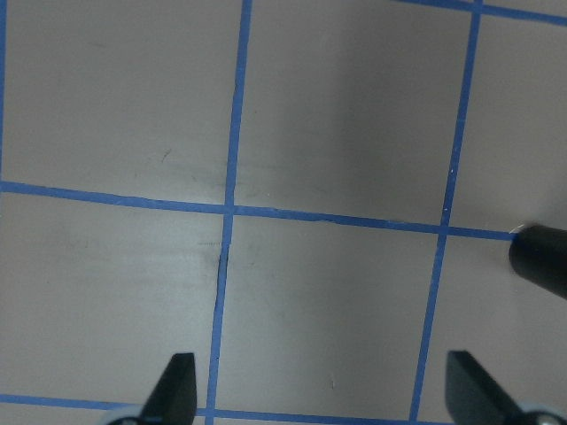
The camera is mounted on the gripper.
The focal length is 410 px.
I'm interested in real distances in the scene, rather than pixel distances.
Question: How much is the distance from the spot at column 477, row 185 to the spot at column 361, row 78?
Answer: It comes to 17.7 cm.

Question: How much is the distance from the spot at column 8, row 283 to the spot at column 254, row 183?
Answer: It comes to 28.6 cm.

Question: How much is the distance from the spot at column 243, row 212 to the spot at column 151, row 388?
Answer: It comes to 22.9 cm.

Question: Find the distance between the spot at column 243, row 212 and the camera.
Answer: It's about 44.5 cm away.

